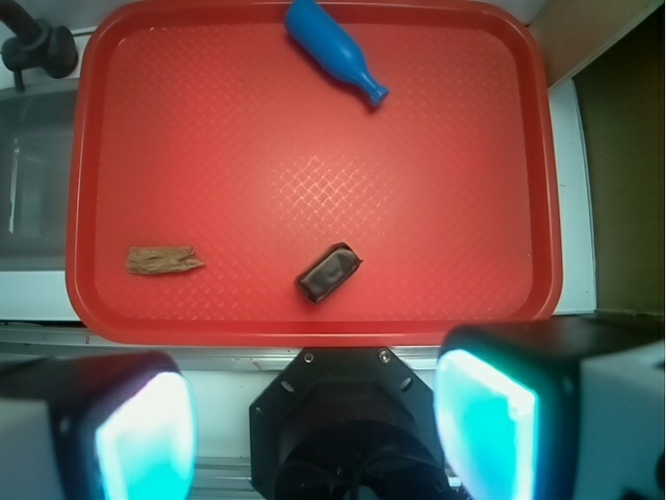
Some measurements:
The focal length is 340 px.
[request] Please determine how far apart the point at (134, 199) and the point at (168, 239) are. [metres] Leave out the unit.
[reply] 0.045
[request] What distance is the point at (168, 239) from the camera at? [metres] Leave out the unit.
[reply] 0.277
[request] From where this photo was taken, how far away is the point at (134, 199)? [metres] Leave out the unit.
[reply] 0.280
[request] In this picture, how far from the camera is the point at (264, 259)? [metres] Leave out the unit.
[reply] 0.276
[request] How far off is the point at (51, 225) from whoever took this picture? [metres] Leave out the unit.
[reply] 0.288
[request] Q: distance between the point at (51, 225) and the point at (167, 103)? [metres] Leave out the unit.
[reply] 0.148
[request] The point at (167, 103) is how far from the camera? [metres] Leave out the unit.
[reply] 0.284
